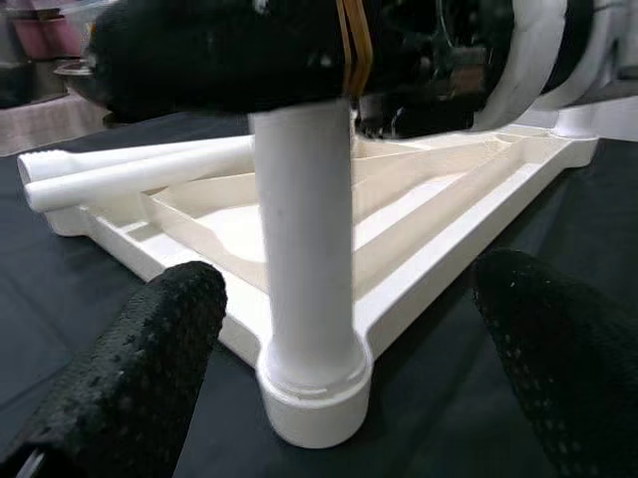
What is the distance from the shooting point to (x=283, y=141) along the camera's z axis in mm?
113

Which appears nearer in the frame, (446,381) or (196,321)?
(196,321)

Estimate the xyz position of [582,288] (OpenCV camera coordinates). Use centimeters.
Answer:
(4.8, 1.0, 7.4)

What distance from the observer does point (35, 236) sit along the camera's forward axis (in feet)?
1.210

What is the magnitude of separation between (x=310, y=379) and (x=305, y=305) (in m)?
0.038

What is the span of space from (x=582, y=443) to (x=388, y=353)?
0.165m

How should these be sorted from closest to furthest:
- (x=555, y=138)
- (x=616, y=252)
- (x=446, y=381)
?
(x=446, y=381) < (x=616, y=252) < (x=555, y=138)

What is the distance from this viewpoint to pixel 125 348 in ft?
0.204

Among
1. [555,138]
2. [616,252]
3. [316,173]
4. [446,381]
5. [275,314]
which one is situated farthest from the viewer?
[555,138]

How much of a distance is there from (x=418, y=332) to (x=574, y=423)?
173 mm

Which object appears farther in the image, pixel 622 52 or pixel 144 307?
pixel 622 52

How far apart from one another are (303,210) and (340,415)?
3.72 inches

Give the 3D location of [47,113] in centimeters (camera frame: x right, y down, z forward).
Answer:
(-64.6, -28.9, 95.3)

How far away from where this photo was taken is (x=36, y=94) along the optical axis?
37.32 inches

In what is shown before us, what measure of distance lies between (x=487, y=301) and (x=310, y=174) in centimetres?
5.8

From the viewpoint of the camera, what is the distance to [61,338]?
0.253 meters

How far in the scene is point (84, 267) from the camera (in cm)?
32.1

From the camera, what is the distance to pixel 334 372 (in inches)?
6.41

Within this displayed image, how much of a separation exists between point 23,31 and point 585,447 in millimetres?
1200

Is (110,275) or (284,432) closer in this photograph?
(284,432)

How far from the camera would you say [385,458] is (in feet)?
0.566

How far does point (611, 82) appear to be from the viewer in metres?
0.131

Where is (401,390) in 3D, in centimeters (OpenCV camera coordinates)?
(3.9, 7.7, 20.3)
